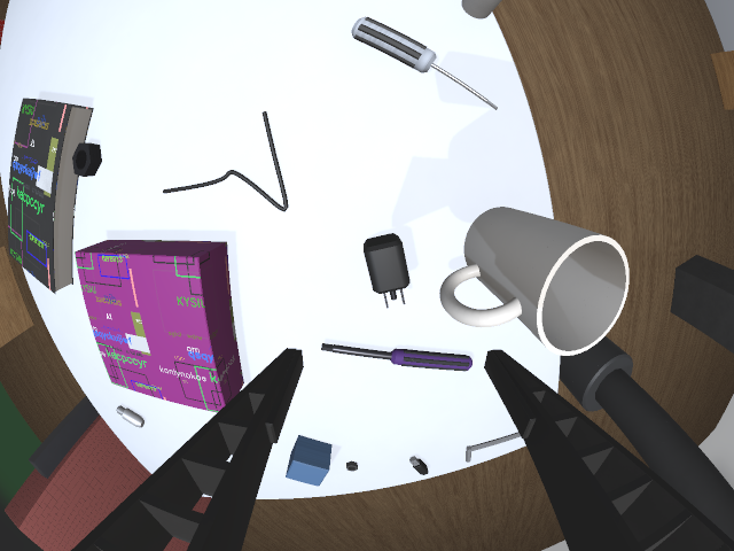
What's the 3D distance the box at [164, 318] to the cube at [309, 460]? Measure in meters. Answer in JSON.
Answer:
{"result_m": 0.202}
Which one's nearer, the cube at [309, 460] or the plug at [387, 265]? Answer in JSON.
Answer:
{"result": "plug"}
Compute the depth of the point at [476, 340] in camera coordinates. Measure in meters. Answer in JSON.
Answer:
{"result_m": 0.260}
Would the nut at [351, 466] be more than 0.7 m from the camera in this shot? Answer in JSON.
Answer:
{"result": false}
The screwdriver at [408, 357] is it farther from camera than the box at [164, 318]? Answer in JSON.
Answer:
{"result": true}
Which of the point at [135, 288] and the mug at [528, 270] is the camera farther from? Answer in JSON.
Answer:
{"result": "point at [135, 288]"}
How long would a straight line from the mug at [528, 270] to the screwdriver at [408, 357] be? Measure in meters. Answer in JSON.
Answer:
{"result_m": 0.142}
